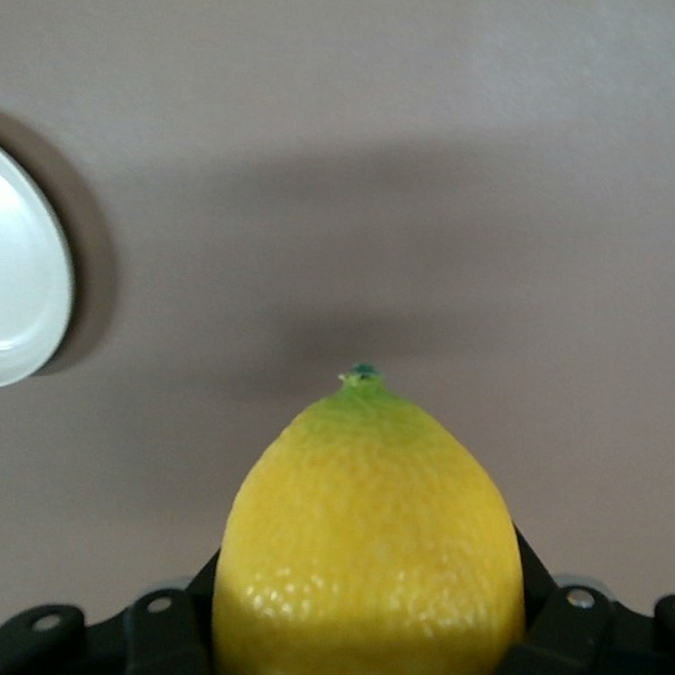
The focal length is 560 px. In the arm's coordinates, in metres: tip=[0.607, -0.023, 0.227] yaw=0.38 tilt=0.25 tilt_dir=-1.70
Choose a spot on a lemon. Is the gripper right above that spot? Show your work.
Lemon: pixel (370, 559)
Where the gripper would land: (440, 308)
Gap right in the picture ~ 0.010 m (measured parallel to the ground, though from here the point appears left of the landing spot)
Gap up in the picture ~ 0.044 m (measured parallel to the ground, though from here the point appears below the landing spot)
Picture right, in the arm's axes = (cos(yaw), sin(yaw)) = (cos(0.38), sin(0.38)) = (0.929, 0.371)
Picture up, in the arm's axes = (-sin(yaw), cos(yaw)) = (-0.371, 0.929)
Move = gap right * picture right + gap up * picture up = 0.010 * (0.929, 0.371) + 0.044 * (-0.371, 0.929) = (-0.007, 0.045) m
New position = tip + move = (0.607, -0.023) + (-0.007, 0.045) = (0.600, 0.022) m
Length of the move = sqrt((-0.007)**2 + 0.045**2) = 0.046 m
Lined up (within 0.02 m)? 0.046 >= 0.02, so no
